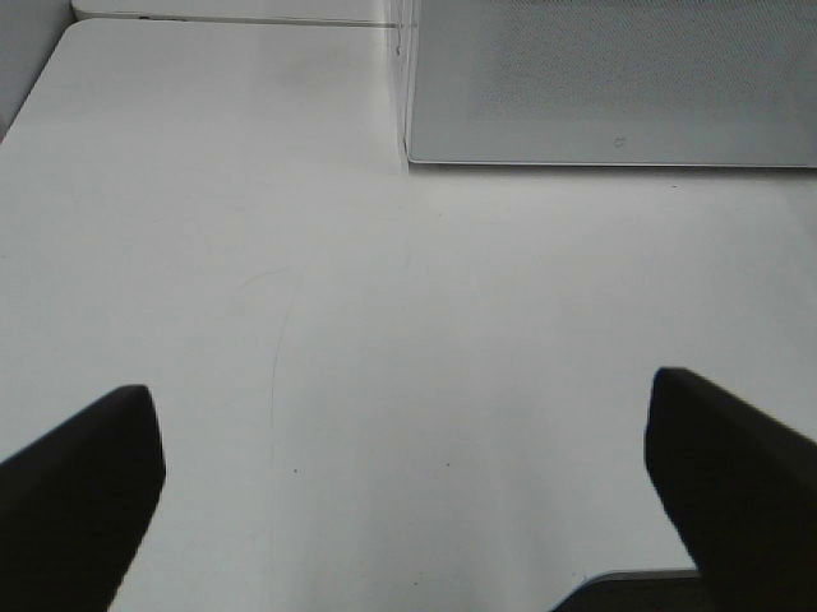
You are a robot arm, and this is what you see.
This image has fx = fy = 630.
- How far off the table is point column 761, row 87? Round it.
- 9 cm
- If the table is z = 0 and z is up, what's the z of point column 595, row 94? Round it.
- 8 cm
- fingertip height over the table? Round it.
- 25 cm
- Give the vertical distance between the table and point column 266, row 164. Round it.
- 0 cm
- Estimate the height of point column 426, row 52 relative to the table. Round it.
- 12 cm
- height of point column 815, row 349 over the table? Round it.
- 0 cm
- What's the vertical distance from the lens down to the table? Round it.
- 36 cm
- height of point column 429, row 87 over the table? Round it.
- 9 cm
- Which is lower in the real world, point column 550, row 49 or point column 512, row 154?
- Point column 512, row 154
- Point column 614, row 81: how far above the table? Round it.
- 9 cm
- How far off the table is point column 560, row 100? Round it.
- 8 cm
